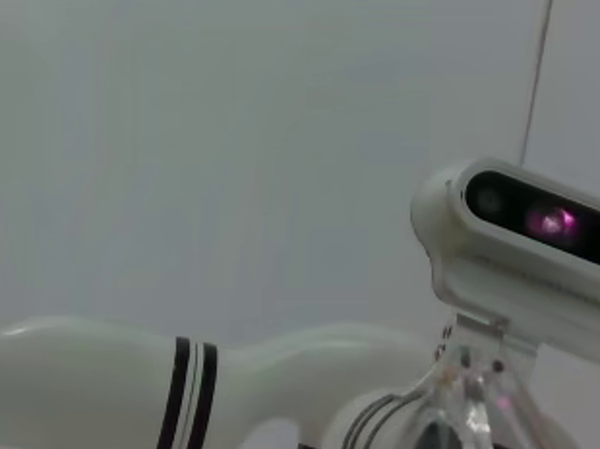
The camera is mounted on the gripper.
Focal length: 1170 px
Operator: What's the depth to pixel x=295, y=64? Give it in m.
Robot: 0.719
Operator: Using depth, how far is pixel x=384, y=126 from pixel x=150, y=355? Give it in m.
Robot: 0.287
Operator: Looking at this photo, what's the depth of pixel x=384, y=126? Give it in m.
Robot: 0.719
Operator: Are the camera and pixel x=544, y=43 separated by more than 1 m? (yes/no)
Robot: No.
